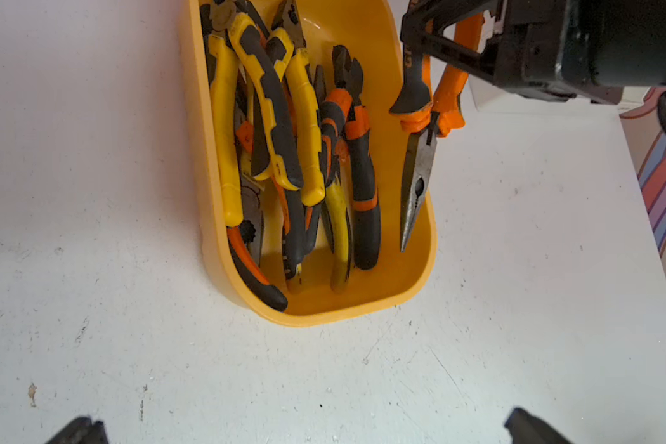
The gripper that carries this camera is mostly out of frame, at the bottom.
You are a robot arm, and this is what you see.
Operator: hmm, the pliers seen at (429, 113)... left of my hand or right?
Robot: Right
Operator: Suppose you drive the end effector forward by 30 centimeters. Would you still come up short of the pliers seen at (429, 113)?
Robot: No
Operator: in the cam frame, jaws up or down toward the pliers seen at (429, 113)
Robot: Up
